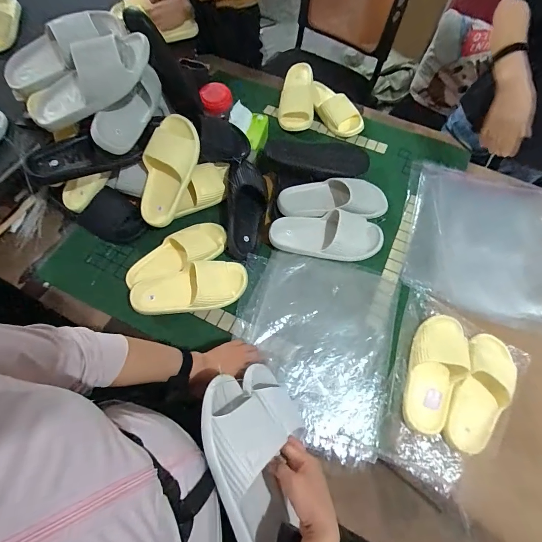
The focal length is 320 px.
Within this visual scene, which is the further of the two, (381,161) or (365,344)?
(381,161)

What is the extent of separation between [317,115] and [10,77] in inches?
28.66

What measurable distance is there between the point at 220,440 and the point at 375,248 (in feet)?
1.805

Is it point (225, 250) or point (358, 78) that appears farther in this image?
point (358, 78)

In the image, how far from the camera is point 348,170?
0.819 metres

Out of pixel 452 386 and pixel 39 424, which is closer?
pixel 39 424

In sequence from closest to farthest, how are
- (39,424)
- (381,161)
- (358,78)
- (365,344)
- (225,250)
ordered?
(39,424) → (365,344) → (225,250) → (381,161) → (358,78)

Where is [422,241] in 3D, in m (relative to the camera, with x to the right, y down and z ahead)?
(0.373, -0.073, 0.783)

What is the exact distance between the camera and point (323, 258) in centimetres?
75.3

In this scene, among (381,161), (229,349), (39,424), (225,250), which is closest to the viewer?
(39,424)

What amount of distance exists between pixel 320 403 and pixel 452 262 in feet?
1.530

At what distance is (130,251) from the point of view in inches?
30.07

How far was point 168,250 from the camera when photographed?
73.1 centimetres

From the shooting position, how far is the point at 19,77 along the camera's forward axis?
649mm

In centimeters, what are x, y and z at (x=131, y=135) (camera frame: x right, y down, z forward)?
(-29.3, -28.4, 66.8)

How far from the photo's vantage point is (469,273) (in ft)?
2.494

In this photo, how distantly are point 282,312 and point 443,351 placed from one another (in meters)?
0.343

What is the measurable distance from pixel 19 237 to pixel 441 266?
40.01 inches

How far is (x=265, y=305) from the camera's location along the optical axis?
0.711m

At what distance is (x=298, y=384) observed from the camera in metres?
0.636

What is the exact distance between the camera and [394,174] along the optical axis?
0.863 m

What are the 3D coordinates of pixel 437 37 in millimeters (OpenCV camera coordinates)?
(604, -849, 1154)

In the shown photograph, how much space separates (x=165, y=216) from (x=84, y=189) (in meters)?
0.202
